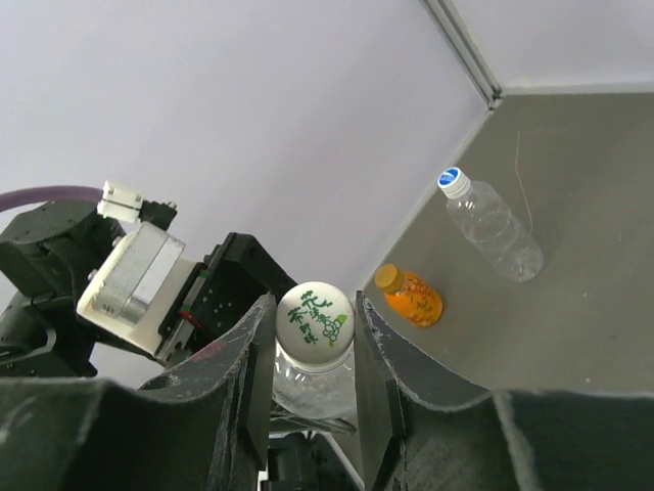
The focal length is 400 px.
<question>Tell me the distance from the viewpoint to pixel column 411, row 244. Roughly is fine. Tell me briefly.</question>
<answer>Estimated at 30 in.</answer>
<question>Could you figure out which of pixel column 207, row 286 and pixel column 478, row 119 is farther away? Tell me briefly.</question>
<answer>Pixel column 478, row 119, it's more distant.</answer>
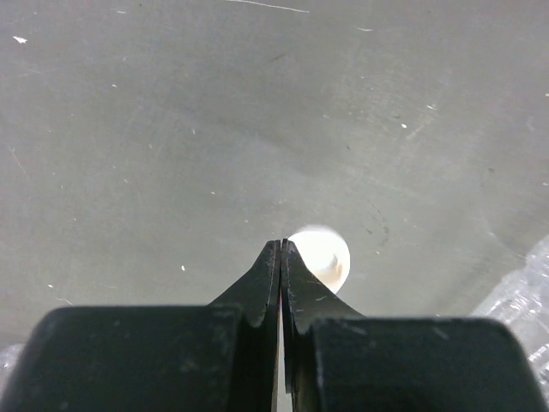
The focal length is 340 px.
<question>Tell me the distance from the viewpoint to pixel column 292, row 229. Roughly is fine. Tell me briefly.</question>
<answer>Estimated at 8 in.</answer>
<question>Could you figure out which of pixel column 63, row 343 and pixel column 484, row 160 is farther away? Tell me briefly.</question>
<answer>Pixel column 484, row 160, it's more distant.</answer>
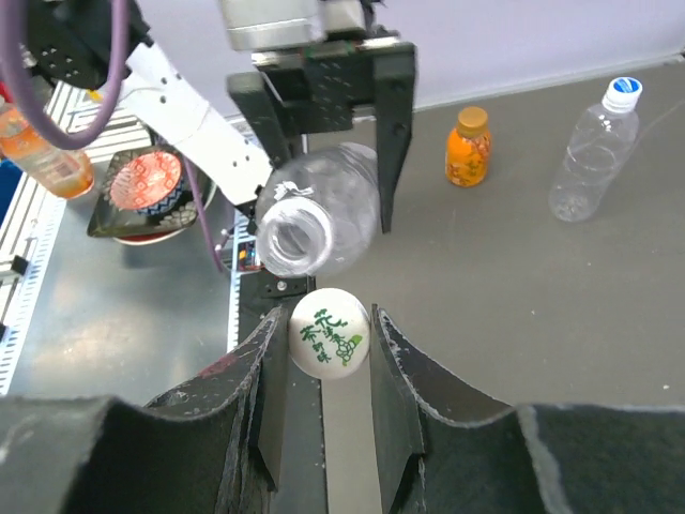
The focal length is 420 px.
<question>Tell me the distance from the viewpoint to pixel column 539, row 202. Roughly is fine. Tell me briefly.</question>
<answer>Estimated at 24 in.</answer>
<question>Could you figure out which of pixel column 345, row 164 and pixel column 438, row 76 is farther away? Tell me briefly.</question>
<answer>Pixel column 438, row 76, it's more distant.</answer>
